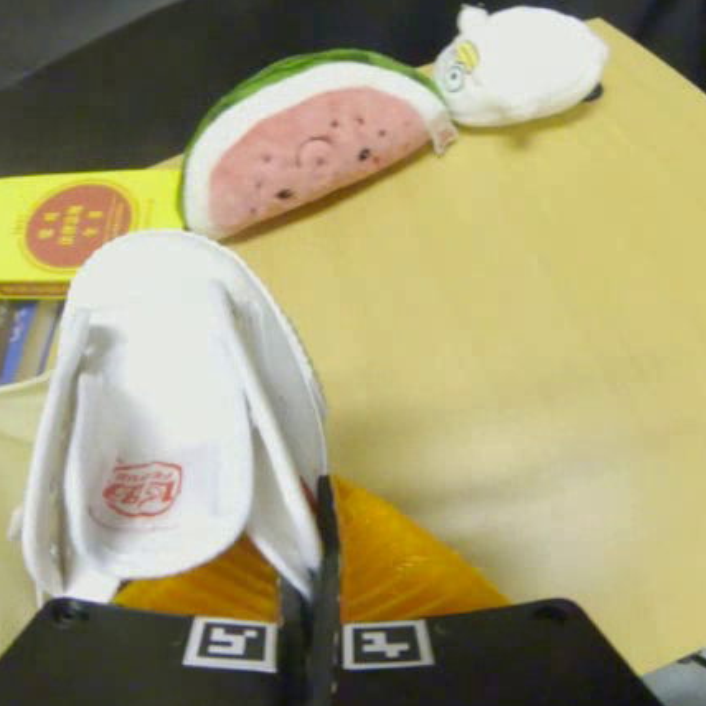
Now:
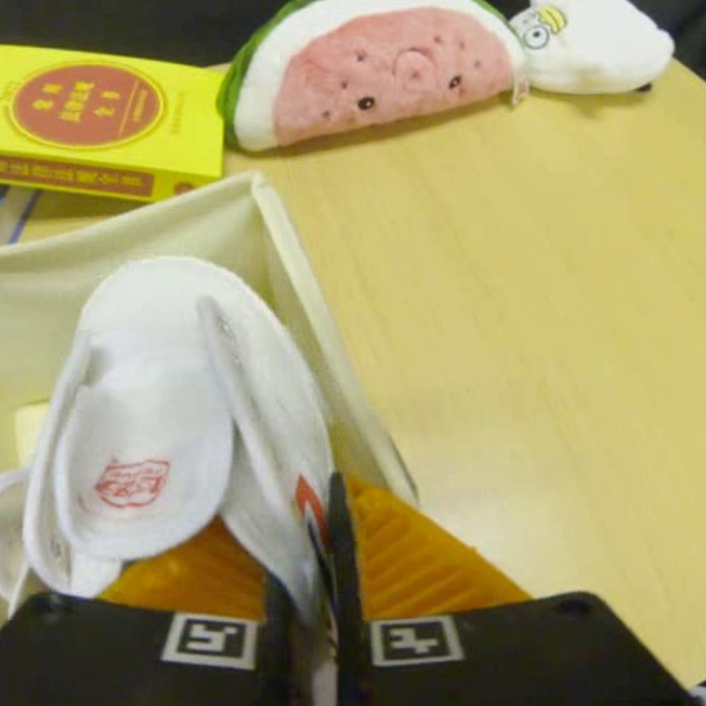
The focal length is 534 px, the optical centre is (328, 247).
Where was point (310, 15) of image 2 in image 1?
[222, 126]
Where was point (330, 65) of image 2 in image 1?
[243, 171]
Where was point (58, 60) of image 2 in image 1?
[54, 185]
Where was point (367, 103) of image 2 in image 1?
[284, 194]
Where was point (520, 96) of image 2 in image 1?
[446, 142]
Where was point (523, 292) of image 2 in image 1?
[410, 355]
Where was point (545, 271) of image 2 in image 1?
[434, 333]
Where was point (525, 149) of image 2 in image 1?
[451, 198]
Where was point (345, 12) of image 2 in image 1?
[248, 119]
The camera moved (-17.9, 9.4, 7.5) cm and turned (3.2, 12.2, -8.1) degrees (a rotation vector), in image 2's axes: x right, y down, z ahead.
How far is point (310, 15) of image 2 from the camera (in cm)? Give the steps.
Same point in image 1: (222, 126)
Lens distortion: too large to triangulate
Estimated depth ≈ 40.6 cm
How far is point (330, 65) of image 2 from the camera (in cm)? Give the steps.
Same point in image 1: (243, 171)
Lens distortion: too large to triangulate
Estimated depth ≈ 41.6 cm
